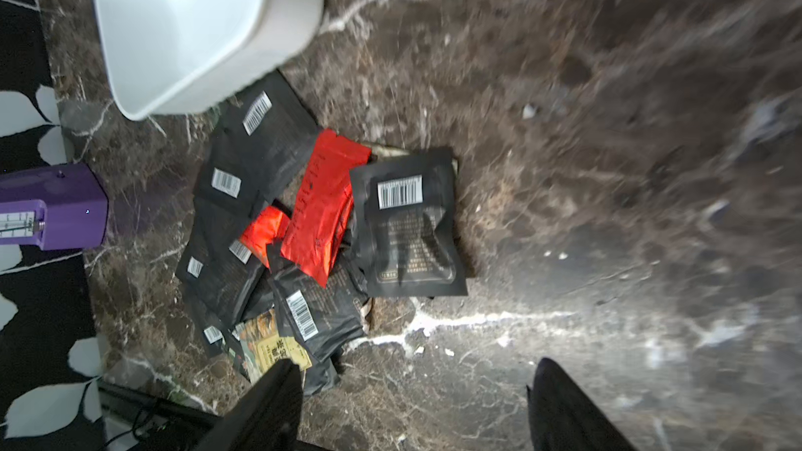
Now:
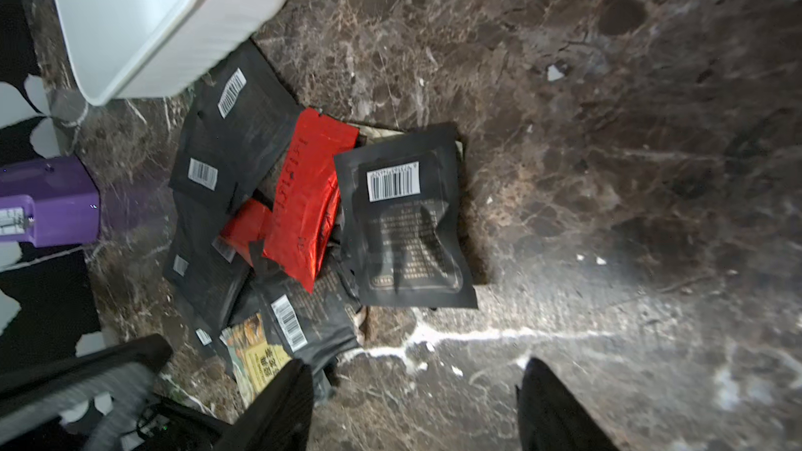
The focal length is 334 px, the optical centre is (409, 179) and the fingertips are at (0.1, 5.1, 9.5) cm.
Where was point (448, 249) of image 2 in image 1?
[444, 247]
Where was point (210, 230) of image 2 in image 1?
[230, 233]
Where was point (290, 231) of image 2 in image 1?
[308, 233]
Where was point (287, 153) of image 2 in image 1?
[307, 166]
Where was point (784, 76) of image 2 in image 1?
[682, 123]
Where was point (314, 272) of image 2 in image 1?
[328, 269]
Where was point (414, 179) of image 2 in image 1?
[417, 191]
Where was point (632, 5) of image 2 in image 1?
[582, 67]
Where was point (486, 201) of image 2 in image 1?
[475, 209]
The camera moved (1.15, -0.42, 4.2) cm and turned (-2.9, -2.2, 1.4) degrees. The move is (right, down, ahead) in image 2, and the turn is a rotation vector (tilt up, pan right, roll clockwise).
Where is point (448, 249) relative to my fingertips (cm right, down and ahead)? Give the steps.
In image 1: (444, 247)
Lens distortion: small
With the camera's turn undone = (444, 247) rotated by (2.9, 2.2, -1.4) degrees = (458, 229)
Shift in y = 229 - 249 = -20 px
Pixels from centre = 229 - 179 = 50 px
Depth = (focal length * move down - pixels from centre * move ahead) / shift = (334 * (-0.42) - 50 * 4.2) / (-20) = (-140.28 - 210) / (-20) = -350.28 / (-20) = 17.5 cm
Right of the camera ≈ 2.0 cm
Down from the camera ≈ 3.4 cm
From the fingertips = (right, down, depth) - fingertips = (2.0, 3.4, 17.5) - (0.1, 5.1, 9.5) = (1.9, -1.7, 8.0) cm
Would closing now pinch that exact spot? no
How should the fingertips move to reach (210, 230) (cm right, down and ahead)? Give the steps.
In image 1: (230, 233)
Lens distortion: small
With the camera's turn undone = (230, 233) rotated by (2.9, 2.2, -1.4) degrees = (248, 219)
Shift in x = 248 - 210 = 38 px
Pixels from centre = 248 - 409 = -161 px
Depth = (focal length * move right - pixels from centre * move ahead) / shift = (334 * 1.15 - (-161) * 4.2) / 38 = (384.1 - (-676.2)) / 38 = 1060.3 / 38 = 27.9 cm
Right of the camera ≈ -16.7 cm
Down from the camera ≈ 3.9 cm
From the fingertips = (right, down, depth) - fingertips = (-16.7, 3.9, 27.9) - (0.1, 5.1, 9.5) = (-16.8, -1.2, 18.4) cm
Would closing now pinch that exact spot? no
